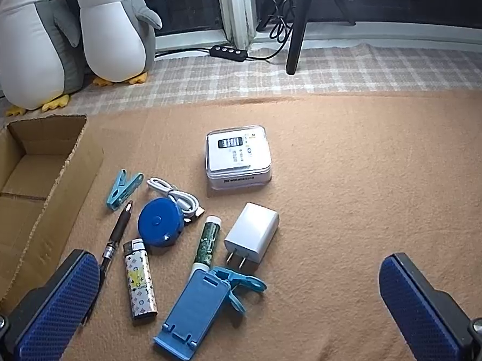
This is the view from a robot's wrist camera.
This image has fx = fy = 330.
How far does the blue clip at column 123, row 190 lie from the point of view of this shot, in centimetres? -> 36.5
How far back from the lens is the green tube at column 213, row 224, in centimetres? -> 31.8
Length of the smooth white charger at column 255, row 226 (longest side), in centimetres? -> 5.2
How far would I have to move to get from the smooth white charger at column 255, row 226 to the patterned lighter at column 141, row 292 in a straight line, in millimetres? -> 122
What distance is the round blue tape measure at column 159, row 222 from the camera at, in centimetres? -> 32.1
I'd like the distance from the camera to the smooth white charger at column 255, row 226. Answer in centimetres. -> 30.2
